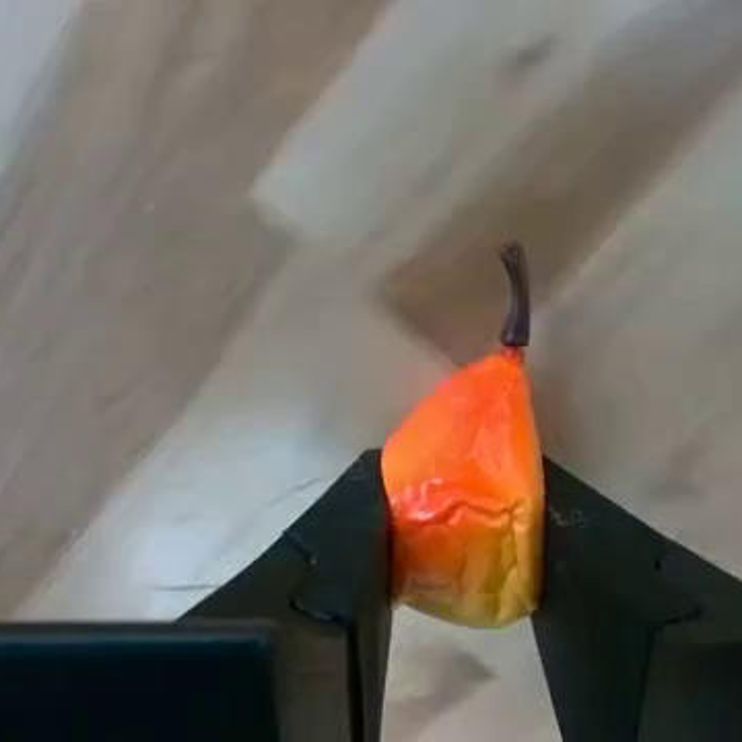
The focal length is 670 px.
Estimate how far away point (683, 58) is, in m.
0.090
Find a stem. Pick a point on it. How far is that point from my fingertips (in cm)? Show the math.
Where the fingertips would meet: pixel (452, 493), depth ≈ 11.0 cm
Stem: pixel (516, 301), depth ≈ 10.2 cm
Forward = object depth - fingertip depth = 10.2 - 11.0 = -0.8 cm
Right of the fingertips ≈ 0.9 cm
Down from the fingertips ≈ -3.0 cm
Total distance = √(forward² + right² + down²) = √((-0.8)² + 0.9² + (-3.0)²) = 3.2 cm
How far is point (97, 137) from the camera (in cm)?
9.7
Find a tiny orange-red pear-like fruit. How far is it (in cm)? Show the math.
Location: (462, 479)
Opposite edges: (383, 445), (537, 432)
Apparent size = √((537 - 383)² + (445 - 432)²) = 155 px
Actual size ≈ 2.1 cm
Distance from the camera = focal length × actual size / apparent size = 670 × 2.1 / 155 = 9.1 cm
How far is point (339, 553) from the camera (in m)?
0.071
